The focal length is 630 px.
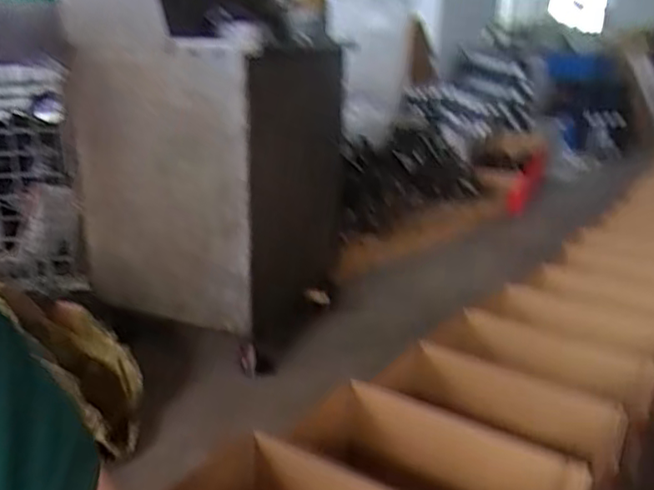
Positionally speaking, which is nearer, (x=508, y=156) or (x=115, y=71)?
(x=115, y=71)

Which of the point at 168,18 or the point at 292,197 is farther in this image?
the point at 292,197

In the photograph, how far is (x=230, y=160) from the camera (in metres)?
1.214

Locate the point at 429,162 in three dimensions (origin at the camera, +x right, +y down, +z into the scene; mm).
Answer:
(367, -295, 2268)

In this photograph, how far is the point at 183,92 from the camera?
3.950 ft

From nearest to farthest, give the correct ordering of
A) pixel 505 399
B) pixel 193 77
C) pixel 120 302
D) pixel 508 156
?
pixel 505 399
pixel 193 77
pixel 120 302
pixel 508 156

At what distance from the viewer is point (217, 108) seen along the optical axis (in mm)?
1172

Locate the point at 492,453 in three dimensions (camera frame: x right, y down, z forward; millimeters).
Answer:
(228, 287, 869)

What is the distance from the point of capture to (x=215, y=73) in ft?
3.715

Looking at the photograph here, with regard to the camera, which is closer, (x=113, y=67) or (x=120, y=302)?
(x=113, y=67)

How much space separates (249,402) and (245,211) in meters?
0.468

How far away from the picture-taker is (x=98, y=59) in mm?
1271

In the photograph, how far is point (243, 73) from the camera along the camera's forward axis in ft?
3.678

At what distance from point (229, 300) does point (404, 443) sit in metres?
0.533

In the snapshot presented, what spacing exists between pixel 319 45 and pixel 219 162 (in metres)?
0.357

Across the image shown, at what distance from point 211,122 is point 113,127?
9.67 inches

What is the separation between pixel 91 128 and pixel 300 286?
22.99 inches

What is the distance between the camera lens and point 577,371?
1.162m

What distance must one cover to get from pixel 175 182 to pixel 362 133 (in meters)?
0.957

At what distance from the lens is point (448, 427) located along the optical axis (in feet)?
2.989

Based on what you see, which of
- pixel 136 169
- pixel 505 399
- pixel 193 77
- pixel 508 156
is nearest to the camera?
pixel 505 399

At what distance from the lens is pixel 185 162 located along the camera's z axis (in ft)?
4.128

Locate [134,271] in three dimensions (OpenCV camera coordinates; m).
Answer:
(-0.428, 0.058, 1.405)
